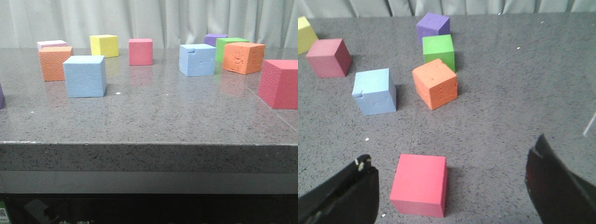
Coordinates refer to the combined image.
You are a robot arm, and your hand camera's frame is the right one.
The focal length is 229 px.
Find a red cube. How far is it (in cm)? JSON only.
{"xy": [420, 183], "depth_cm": 28.6}
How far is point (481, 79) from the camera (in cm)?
48.9
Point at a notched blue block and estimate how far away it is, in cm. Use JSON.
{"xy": [374, 90], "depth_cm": 40.1}
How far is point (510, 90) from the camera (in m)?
0.463
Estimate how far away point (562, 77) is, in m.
0.478
